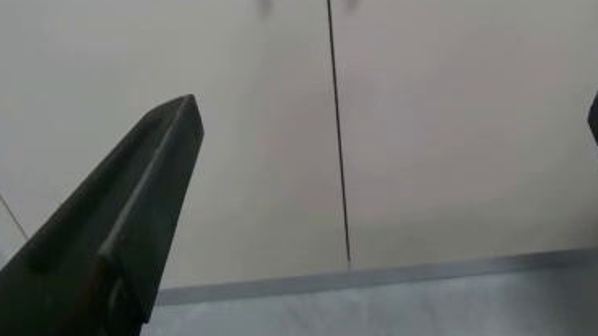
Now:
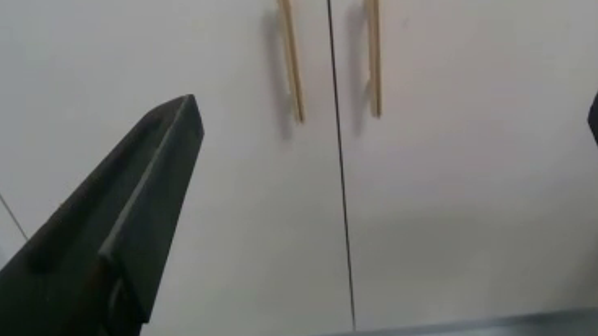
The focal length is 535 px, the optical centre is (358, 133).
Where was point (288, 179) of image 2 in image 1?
[270, 64]
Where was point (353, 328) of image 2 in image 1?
[348, 268]
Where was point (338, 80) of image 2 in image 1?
out of view
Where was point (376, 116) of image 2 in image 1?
out of view
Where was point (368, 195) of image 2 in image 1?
[363, 89]
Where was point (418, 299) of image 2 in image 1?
[421, 230]
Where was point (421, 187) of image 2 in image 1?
[425, 80]
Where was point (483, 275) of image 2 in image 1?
[495, 200]
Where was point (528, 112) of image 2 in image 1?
out of view
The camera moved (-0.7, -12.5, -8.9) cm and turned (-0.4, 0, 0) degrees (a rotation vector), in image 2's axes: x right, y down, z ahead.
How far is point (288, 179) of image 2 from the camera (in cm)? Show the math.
Same point in image 1: (270, 64)
Lens distortion: small
Without the rotation = (270, 64) rotated by (0.4, 0, 0) degrees = (270, 60)
Parallax in y = 60 - 179 = -119 px
Pixels from centre = 60 - 133 = -73 px
Depth = (focal length * move down - pixels from centre * move ahead) / parallax = (535 * (-12.5) - (-73) * (-8.9)) / (-119) = (-6687.5 - 649.7) / (-119) = -7337.2 / (-119) = 61.7 cm
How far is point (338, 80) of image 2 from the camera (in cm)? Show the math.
Same point in image 1: out of view, so can't triangulate
Estimated depth: about 53.8 cm
